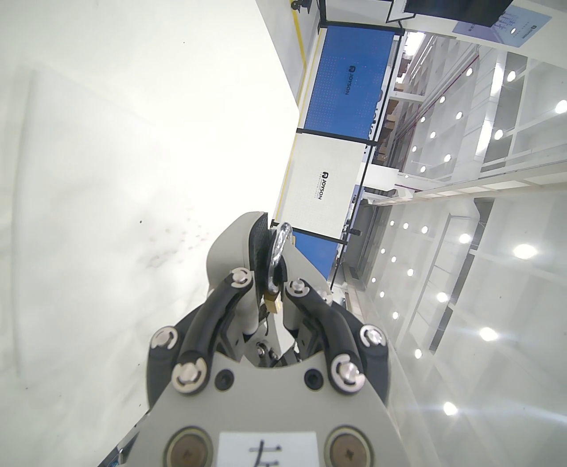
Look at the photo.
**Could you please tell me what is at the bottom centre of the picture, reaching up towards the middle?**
It is a grey and black robotic gripper with two jaws.

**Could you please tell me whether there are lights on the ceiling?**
Yes, there are several.

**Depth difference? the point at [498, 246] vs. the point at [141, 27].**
Roughly 305 cm.

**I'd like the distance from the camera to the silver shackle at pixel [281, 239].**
About 11 cm.

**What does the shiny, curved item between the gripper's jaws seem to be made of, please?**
It seems to be made of silver-coloured metal.

